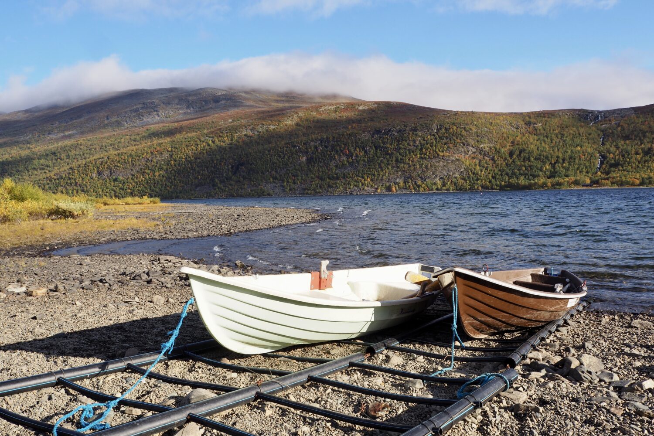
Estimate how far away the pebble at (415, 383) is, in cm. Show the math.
Opposite edges: (404, 383), (424, 383)
Real size ≈ 23.8 cm
Size in the image = 424 - 404 = 20 px
Focal length ≈ 410 px
Depth = focal length · real size / size in the image = 410 · 23.8 / 20 = 487.9 cm
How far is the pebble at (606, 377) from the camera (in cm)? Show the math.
Opposite edges: (597, 372), (618, 380)
Real size ≈ 27.9 cm
Size in the image = √((618 - 597)² + (380 - 372)²) = 22 px
Depth = focal length · real size / size in the image = 410 · 27.9 / 22 = 520.0 cm
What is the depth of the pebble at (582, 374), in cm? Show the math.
Opposite edges: (569, 372), (599, 378)
Real size ≈ 38.0 cm
Size in the image = √((599 - 569)² + (378 - 372)²) = 31 px
Depth = focal length · real size / size in the image = 410 · 38.0 / 31 = 502.6 cm
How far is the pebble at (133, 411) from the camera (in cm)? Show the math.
Opposite edges: (124, 410), (143, 413)
Real size ≈ 20.1 cm
Size in the image = √((143 - 124)² + (413 - 410)²) = 19 px
Depth = focal length · real size / size in the image = 410 · 20.1 / 19 = 433.7 cm
